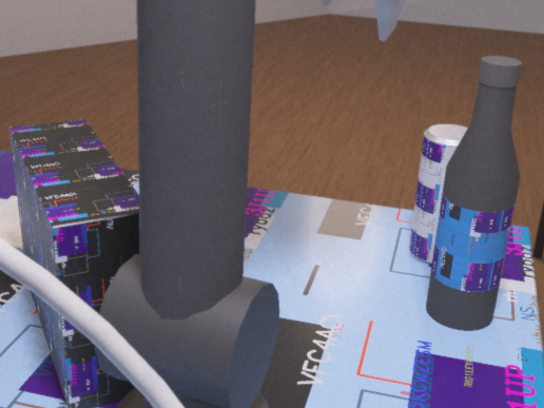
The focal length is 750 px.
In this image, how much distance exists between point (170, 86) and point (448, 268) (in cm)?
34.5

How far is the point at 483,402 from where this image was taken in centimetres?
56.4

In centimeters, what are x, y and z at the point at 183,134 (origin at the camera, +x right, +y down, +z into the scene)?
(-4.5, -3.5, 38.1)

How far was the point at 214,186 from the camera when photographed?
0.395 m

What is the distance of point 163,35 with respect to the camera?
0.364 meters

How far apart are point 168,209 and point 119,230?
104mm

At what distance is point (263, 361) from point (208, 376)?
58mm

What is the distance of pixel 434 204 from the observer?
0.717m

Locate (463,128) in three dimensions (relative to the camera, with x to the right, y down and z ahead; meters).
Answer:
(0.186, -0.074, 0.721)

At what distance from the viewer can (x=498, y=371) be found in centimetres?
59.8

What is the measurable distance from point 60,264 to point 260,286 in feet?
0.453

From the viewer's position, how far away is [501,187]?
589 mm

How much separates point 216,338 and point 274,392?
0.168 metres

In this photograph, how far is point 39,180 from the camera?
20.97 inches

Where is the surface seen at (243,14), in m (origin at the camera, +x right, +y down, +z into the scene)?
(-0.014, -0.094, 0.369)

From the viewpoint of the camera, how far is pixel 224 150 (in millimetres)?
390

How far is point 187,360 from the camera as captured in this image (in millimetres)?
421

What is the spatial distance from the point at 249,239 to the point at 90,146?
0.777 ft
